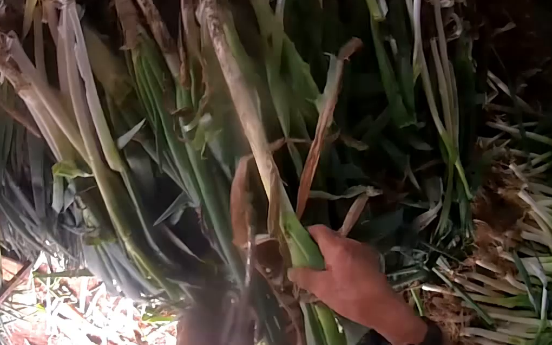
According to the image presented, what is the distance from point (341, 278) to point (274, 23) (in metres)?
0.401

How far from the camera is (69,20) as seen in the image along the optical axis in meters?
0.422

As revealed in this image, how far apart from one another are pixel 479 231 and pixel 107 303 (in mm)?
1483

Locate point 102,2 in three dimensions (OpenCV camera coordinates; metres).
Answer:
(-0.290, -0.313, 0.476)

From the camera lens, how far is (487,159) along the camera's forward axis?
974mm

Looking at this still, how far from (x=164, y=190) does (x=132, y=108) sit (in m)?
0.185

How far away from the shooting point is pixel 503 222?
0.941m

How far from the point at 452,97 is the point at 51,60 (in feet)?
2.684

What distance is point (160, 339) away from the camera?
1.241 metres

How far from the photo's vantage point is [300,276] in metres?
0.366

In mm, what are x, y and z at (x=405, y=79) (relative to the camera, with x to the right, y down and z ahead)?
(258, -188, 606)

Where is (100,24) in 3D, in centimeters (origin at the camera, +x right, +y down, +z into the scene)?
(-29.8, -27.7, 49.3)

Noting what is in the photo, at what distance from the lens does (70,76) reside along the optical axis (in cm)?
45.7

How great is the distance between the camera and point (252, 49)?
0.516m

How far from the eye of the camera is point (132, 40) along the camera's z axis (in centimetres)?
47.5

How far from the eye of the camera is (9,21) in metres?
0.404

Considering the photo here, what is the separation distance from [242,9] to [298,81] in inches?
6.18
